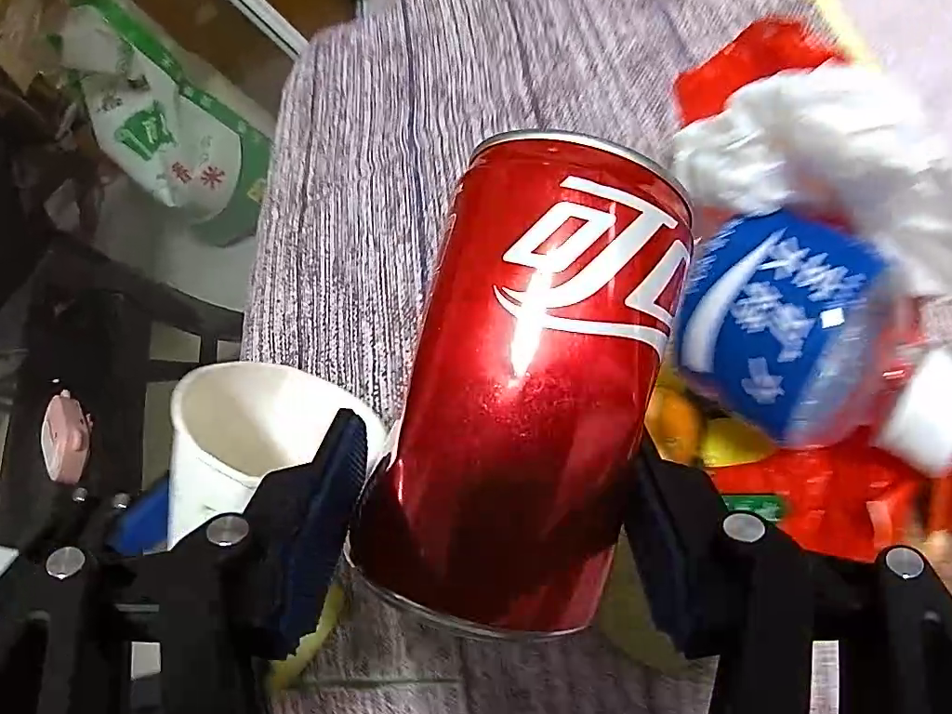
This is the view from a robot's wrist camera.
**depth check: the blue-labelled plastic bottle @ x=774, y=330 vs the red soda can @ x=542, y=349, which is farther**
The blue-labelled plastic bottle

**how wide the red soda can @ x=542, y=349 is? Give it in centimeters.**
4.5 centimetres

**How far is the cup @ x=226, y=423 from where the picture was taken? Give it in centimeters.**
16.9 centimetres

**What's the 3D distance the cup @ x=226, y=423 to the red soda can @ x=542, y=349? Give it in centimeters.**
12.4 centimetres

